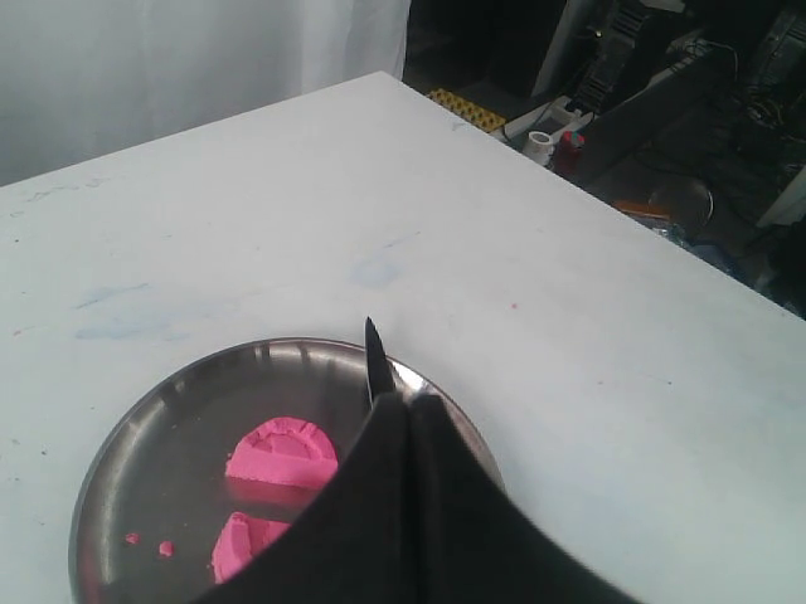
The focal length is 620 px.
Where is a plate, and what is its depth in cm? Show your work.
Position in the image: (155, 485)
Endpoints: (71, 577), (356, 346)
Apparent size = sqrt((356 - 71)^2 + (577 - 346)^2) = 367 px
Real size ≈ 23.6 cm
Depth = focal length * real size / apparent size = 620 * 23.6 / 367 = 39.9 cm
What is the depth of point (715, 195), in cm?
252.3
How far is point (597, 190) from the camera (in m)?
2.36
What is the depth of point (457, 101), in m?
2.44
